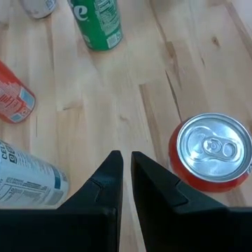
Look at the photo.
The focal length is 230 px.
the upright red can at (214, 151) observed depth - 0.172 metres
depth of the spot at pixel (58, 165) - 0.315 metres
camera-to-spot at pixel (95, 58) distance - 0.373 metres
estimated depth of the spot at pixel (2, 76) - 0.273 metres
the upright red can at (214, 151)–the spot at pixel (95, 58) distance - 0.265 metres
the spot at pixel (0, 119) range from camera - 0.358 metres
